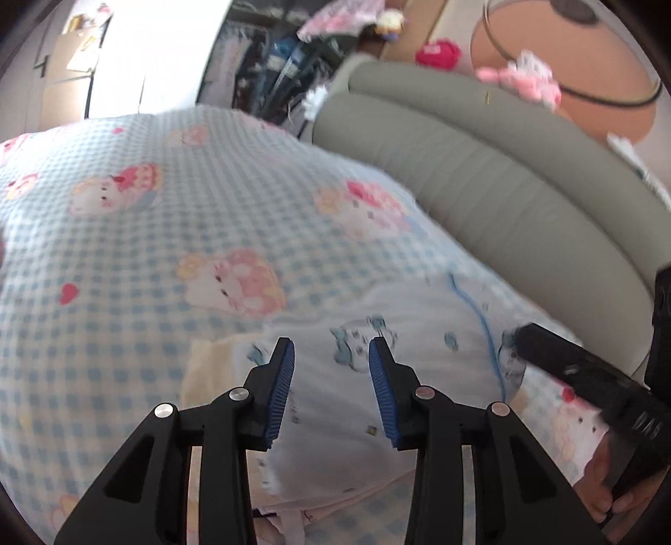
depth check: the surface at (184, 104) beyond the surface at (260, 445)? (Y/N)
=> Y.
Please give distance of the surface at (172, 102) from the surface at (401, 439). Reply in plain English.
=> 75.7 inches
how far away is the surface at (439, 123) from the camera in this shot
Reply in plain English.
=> It's roughly 26.1 inches from the lens.
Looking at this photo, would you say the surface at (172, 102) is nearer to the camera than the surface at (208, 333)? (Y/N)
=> N.
